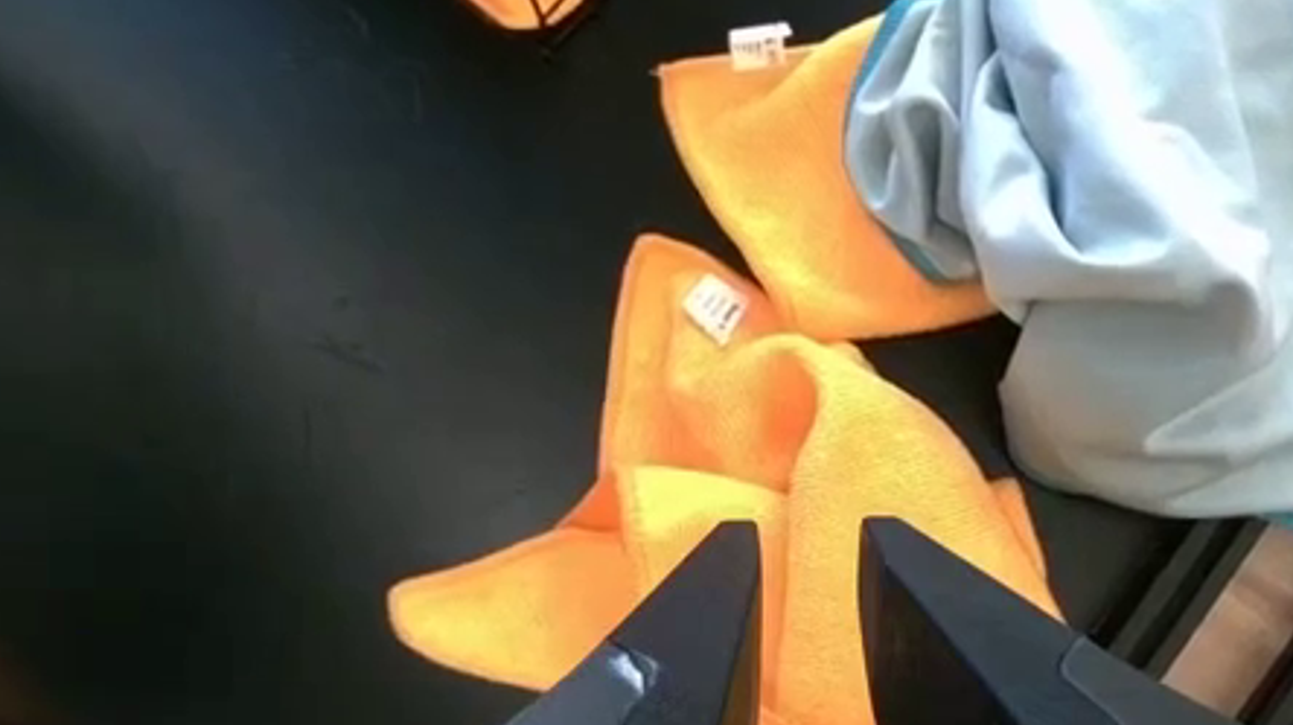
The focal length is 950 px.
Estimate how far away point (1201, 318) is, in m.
0.260
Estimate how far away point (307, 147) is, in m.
0.374
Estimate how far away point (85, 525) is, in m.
0.359
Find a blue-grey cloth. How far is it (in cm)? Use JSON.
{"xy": [1090, 141], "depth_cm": 26.7}
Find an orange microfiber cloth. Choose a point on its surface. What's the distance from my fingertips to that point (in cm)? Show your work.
Where the fingertips would meet: pixel (835, 573), depth ≈ 10.9 cm
Orange microfiber cloth: pixel (755, 120), depth ≈ 34.7 cm
Ahead = object depth - fingertip depth = 34.7 - 10.9 = 23.8 cm
Right of the fingertips ≈ -0.6 cm
Down from the fingertips ≈ -12.5 cm
Straight-line distance = √(ahead² + right² + down²) = √(23.8² + (-0.6)² + (-12.5)²) = 26.9 cm
